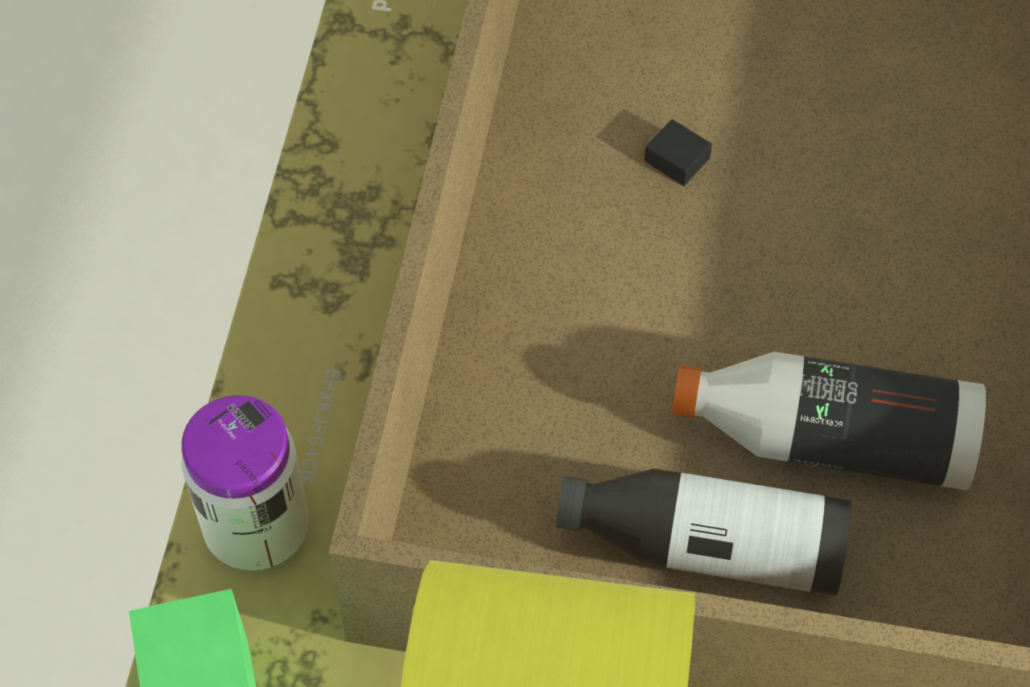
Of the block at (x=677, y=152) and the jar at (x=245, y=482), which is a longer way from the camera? The block.
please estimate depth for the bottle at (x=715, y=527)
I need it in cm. About 112.9 cm.
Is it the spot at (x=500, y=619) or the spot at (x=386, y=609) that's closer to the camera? The spot at (x=500, y=619).
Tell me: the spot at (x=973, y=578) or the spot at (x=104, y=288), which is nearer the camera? The spot at (x=973, y=578).
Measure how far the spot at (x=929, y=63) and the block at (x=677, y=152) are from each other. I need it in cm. About 19.1 cm.
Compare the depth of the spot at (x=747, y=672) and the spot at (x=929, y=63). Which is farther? The spot at (x=929, y=63).
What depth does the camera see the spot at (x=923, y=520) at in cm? About 118.8 cm.
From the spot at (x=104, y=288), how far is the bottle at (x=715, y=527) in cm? About 107.7 cm.
